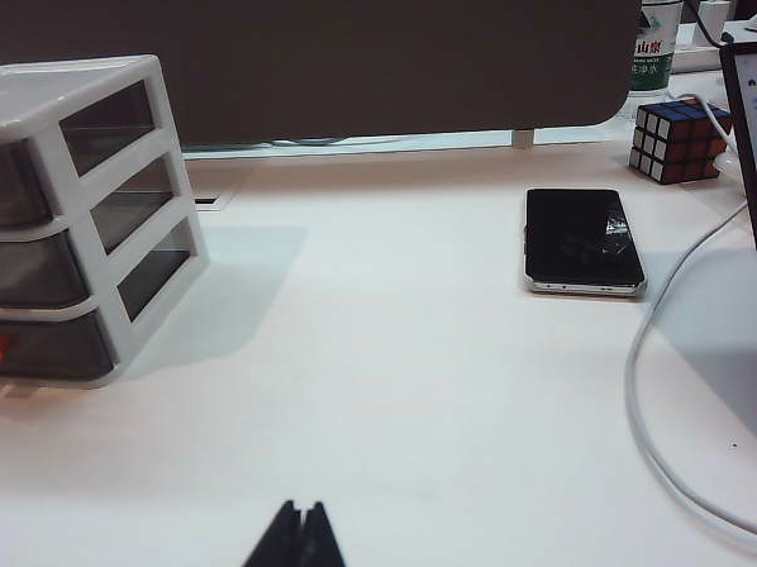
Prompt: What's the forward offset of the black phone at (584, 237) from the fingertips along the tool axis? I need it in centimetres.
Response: 33.8 centimetres.

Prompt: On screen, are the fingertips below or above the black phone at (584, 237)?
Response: Below.

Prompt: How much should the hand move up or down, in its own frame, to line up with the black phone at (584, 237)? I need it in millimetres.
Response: Down 104 millimetres.

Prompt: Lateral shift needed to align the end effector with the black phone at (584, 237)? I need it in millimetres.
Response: Right 171 millimetres.

